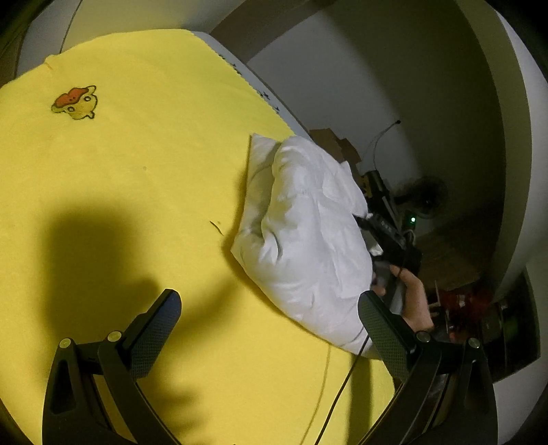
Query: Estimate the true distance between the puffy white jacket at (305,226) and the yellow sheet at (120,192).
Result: about 169 millimeters
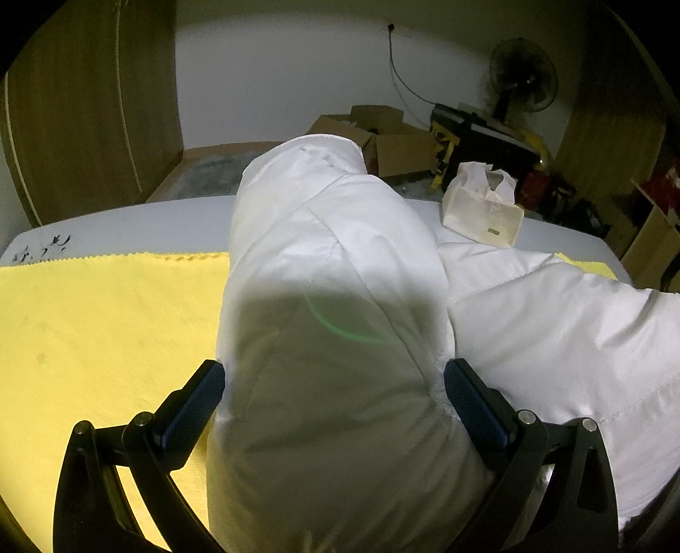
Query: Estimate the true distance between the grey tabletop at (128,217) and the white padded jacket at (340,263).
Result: about 290 millimeters
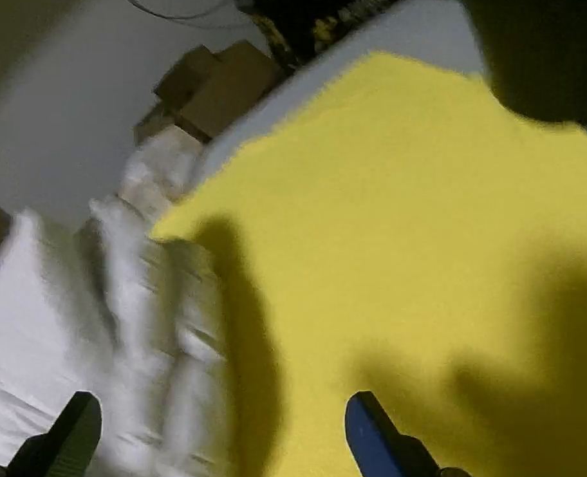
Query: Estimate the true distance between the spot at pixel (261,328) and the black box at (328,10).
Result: about 1196 millimeters
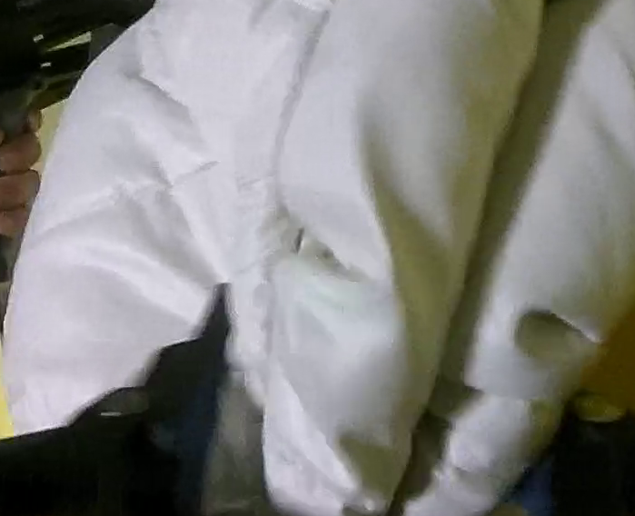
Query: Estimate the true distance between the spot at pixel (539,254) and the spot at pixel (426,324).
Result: about 21 millimeters
